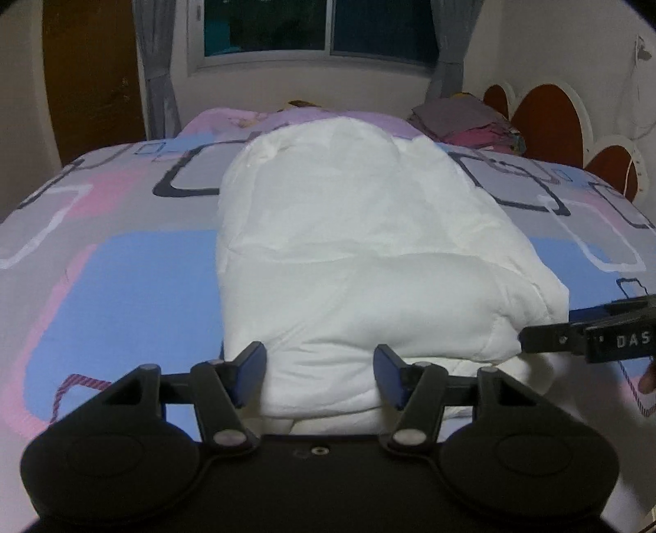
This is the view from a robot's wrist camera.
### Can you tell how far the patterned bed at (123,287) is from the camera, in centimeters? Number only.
26.9

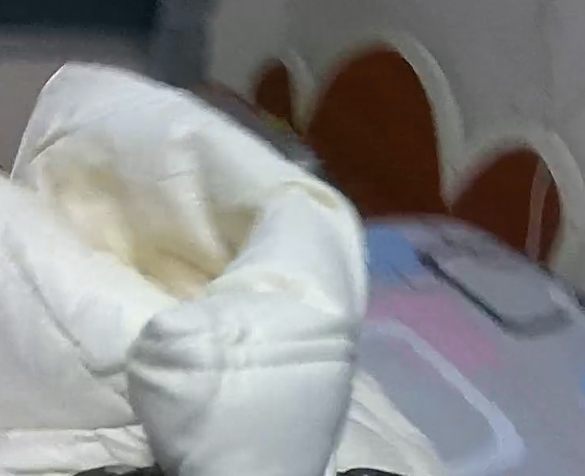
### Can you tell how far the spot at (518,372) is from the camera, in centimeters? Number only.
65.2

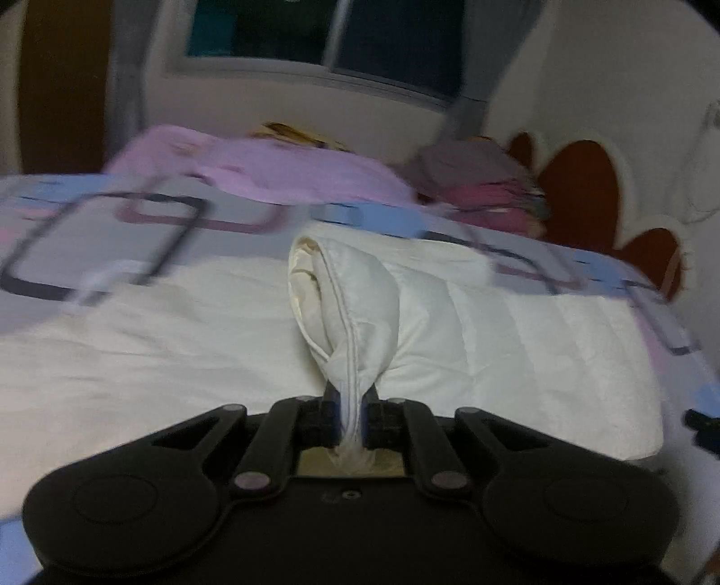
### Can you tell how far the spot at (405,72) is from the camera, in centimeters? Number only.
149.2

